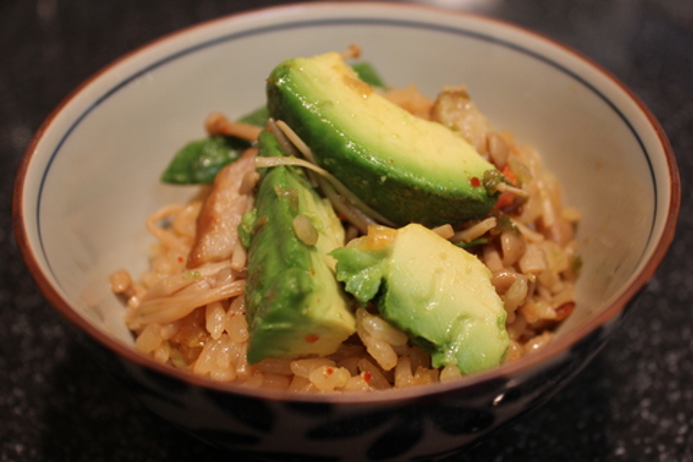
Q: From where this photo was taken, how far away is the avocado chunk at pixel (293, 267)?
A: 16.4 centimeters
